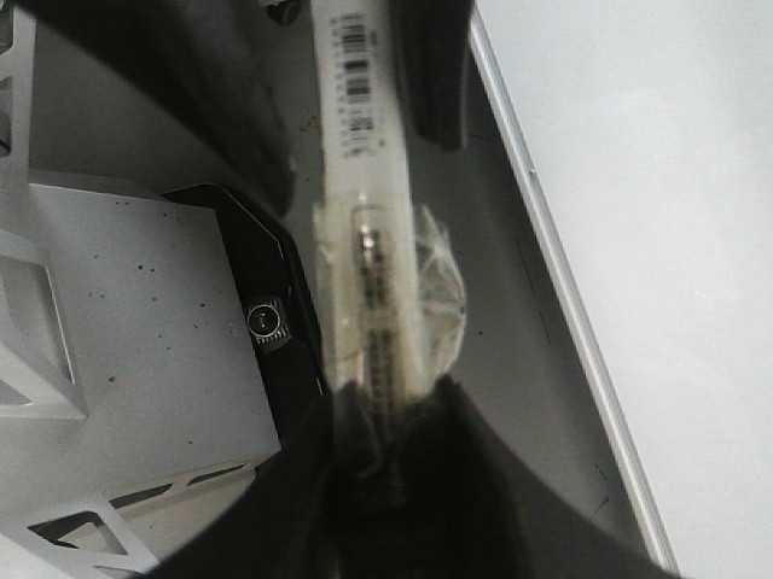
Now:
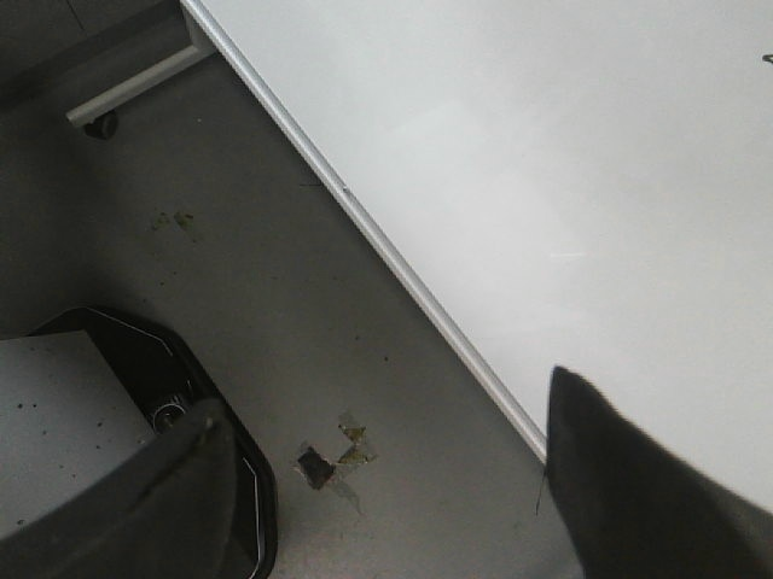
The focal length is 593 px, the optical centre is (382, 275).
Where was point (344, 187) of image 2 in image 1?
[532, 170]
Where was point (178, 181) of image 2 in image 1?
hidden
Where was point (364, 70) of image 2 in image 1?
[611, 47]
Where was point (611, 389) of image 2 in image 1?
[769, 510]
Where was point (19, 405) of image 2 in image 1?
[140, 267]
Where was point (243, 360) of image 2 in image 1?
hidden
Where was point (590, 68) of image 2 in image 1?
out of view
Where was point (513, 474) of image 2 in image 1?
[569, 494]
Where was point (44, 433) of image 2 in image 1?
[153, 300]
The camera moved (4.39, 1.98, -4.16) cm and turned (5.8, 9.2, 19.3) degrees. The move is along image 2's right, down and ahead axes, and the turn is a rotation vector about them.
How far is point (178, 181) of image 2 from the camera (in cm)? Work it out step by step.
Match in image 1: hidden, so can't triangulate
Estimated depth ~ 119.5 cm
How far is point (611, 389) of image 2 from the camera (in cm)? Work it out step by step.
Match in image 1: (769, 510)
Lens distortion: small
With the camera's turn undone = (769, 510) rotated by (-5.8, -9.2, -19.3) degrees = (716, 435)
Disparity in x = 716 - 611 = 105 px
Pixels from centre = 716 - 382 = 334 px
Depth = (focal length * move right - pixels from centre * move ahead) / disparity = (593 * 4.39 - 334 * (-4.16)) / 105 = (2603.27 - (-1389.44)) / 105 = 3992.71 / 105 = 38.0 cm
